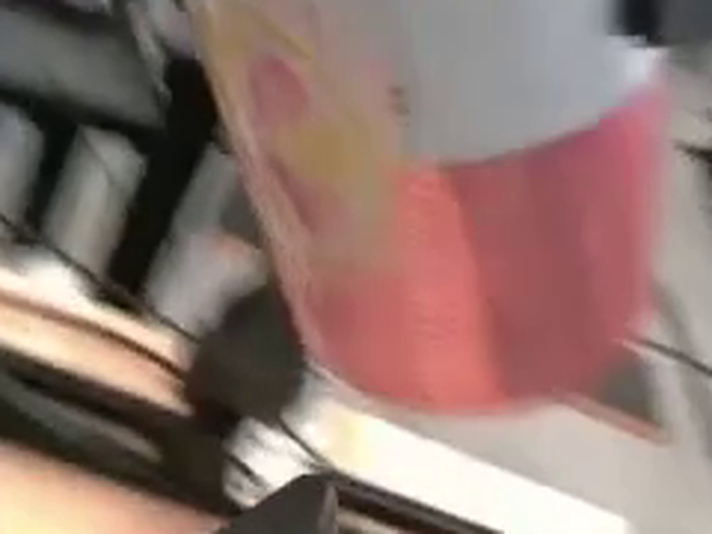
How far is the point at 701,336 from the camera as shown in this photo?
345.2 centimetres

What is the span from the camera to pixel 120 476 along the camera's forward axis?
0.708 m

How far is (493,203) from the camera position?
144 mm

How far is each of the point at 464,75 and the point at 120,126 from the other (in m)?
0.828

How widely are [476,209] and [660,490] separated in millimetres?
2660

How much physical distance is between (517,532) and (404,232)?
729mm

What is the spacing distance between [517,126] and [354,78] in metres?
0.024

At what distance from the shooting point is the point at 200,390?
0.693m

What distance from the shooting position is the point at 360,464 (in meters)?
0.817

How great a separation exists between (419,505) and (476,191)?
68.7 centimetres

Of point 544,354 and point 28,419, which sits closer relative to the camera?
point 544,354

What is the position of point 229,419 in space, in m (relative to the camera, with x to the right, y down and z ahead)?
(-0.088, 0.112, 0.705)

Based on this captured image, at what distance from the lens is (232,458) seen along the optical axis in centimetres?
71.5

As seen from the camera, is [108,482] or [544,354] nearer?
[544,354]

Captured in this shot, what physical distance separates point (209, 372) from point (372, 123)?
0.558 m

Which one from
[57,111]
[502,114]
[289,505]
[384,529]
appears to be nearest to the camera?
[289,505]

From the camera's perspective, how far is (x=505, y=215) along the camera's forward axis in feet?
0.476

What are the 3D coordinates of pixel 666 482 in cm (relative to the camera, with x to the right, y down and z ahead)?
(90.4, 62.5, 263.8)

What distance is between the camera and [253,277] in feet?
2.148

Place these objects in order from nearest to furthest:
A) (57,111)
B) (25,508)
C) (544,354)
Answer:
(544,354), (25,508), (57,111)

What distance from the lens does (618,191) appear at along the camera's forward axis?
5.83 inches

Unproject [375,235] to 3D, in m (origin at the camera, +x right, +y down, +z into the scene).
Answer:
(0.004, -0.005, 0.152)
